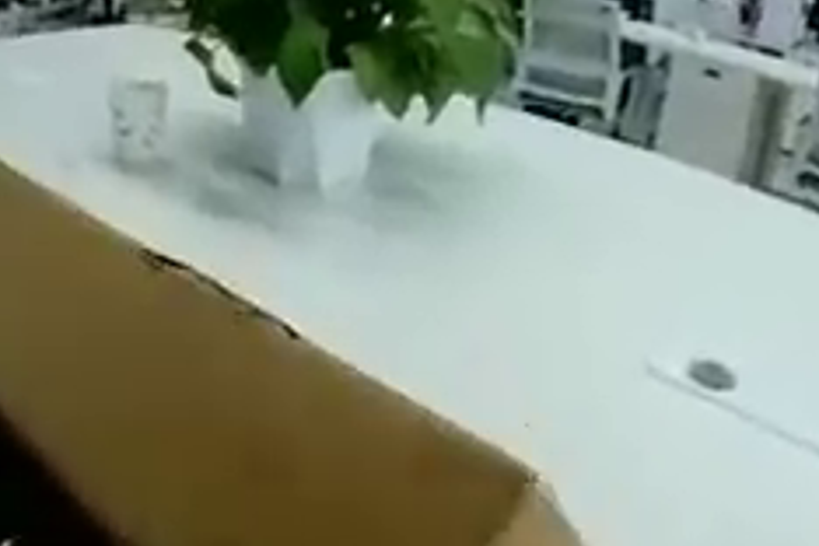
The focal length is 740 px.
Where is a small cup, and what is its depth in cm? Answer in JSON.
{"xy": [134, 99], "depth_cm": 77.5}
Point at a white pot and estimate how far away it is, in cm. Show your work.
Pixel: (313, 148)
Endpoints: (243, 131), (383, 131)
Apparent size = 383 − 243 = 140 px
Physical size ≈ 14.7 cm
Distance from the camera = focal length × physical size / apparent size = 740 × 14.7 / 140 = 77.7 cm
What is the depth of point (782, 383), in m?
0.478
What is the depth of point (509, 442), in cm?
40.7
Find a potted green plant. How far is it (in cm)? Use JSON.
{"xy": [351, 19], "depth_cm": 64.6}
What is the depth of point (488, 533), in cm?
7.9
